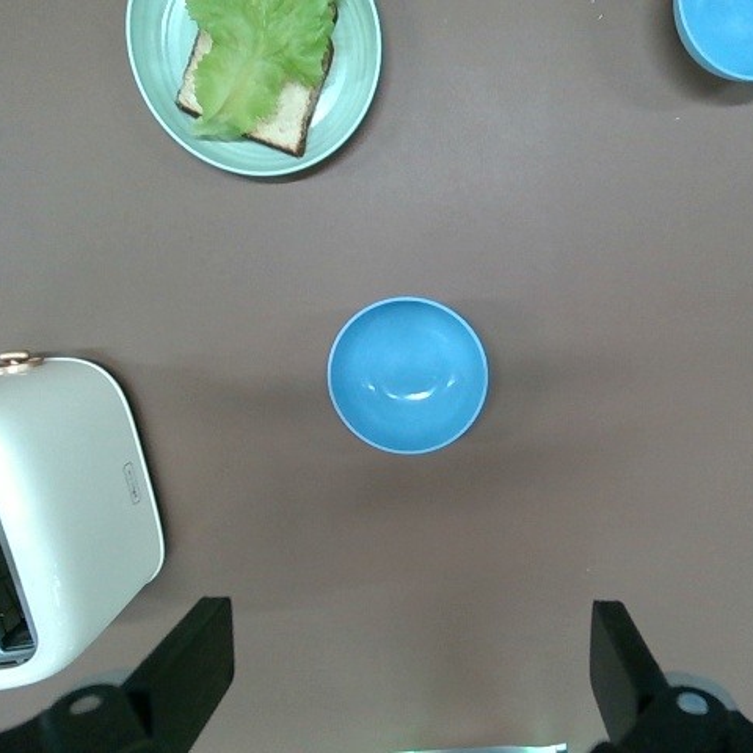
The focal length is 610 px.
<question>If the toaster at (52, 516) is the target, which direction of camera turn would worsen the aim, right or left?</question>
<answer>right</answer>
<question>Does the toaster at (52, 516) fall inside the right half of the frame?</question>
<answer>no</answer>
